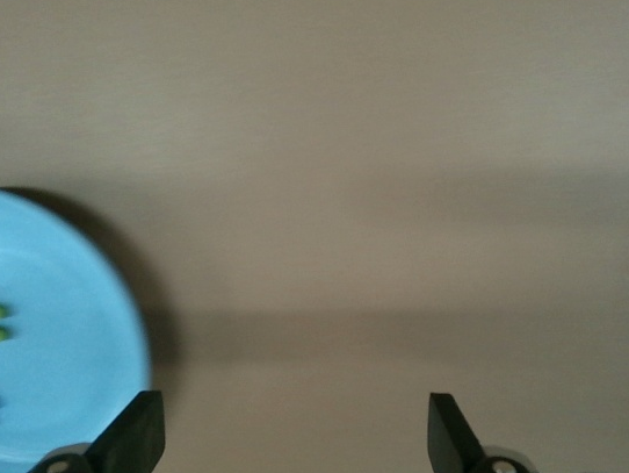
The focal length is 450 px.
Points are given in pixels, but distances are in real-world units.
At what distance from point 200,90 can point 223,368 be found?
0.539ft

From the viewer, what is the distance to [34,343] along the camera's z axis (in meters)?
0.279

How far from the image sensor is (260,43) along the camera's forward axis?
0.799ft

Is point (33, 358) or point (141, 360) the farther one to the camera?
point (33, 358)

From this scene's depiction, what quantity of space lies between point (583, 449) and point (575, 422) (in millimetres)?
19

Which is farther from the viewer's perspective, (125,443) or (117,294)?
(117,294)

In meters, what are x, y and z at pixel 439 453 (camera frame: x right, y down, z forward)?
(0.038, 0.066, 0.133)

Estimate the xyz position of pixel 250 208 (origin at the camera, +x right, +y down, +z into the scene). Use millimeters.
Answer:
(-37, -16, 259)

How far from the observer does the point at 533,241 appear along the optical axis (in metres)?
0.249

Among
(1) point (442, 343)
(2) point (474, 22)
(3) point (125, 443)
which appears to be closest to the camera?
(3) point (125, 443)

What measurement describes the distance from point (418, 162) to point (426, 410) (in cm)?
15.0

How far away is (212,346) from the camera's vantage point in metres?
0.275

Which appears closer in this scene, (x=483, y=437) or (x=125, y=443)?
(x=125, y=443)

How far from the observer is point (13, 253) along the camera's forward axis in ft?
0.889

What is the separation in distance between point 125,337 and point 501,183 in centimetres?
23.3

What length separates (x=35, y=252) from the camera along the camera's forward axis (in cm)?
26.9

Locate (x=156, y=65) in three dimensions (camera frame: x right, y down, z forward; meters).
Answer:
(-0.087, -0.094, 0.250)

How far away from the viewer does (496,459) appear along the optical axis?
0.107 m

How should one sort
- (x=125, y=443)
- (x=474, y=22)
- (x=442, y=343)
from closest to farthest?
(x=125, y=443) < (x=474, y=22) < (x=442, y=343)

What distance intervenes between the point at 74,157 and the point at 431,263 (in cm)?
21.4

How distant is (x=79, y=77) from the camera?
255mm

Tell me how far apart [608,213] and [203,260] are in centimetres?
23.0

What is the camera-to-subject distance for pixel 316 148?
0.250m
